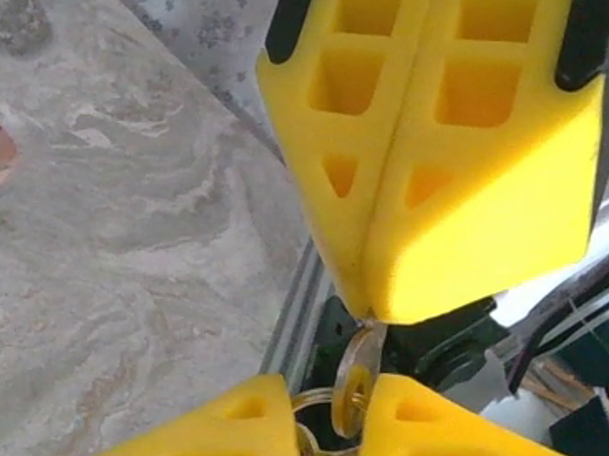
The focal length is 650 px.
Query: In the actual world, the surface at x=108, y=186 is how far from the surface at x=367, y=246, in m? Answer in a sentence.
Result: The vector from the surface at x=108, y=186 to the surface at x=367, y=246 has a length of 0.432 m.
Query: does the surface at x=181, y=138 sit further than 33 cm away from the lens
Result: yes
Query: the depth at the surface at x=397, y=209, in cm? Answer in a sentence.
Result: The camera is separated from the surface at x=397, y=209 by 7.2 cm.
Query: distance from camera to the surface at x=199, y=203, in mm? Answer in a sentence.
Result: From the viewpoint of this photo, the surface at x=199, y=203 is 558 mm away.
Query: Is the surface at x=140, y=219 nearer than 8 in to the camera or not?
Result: no
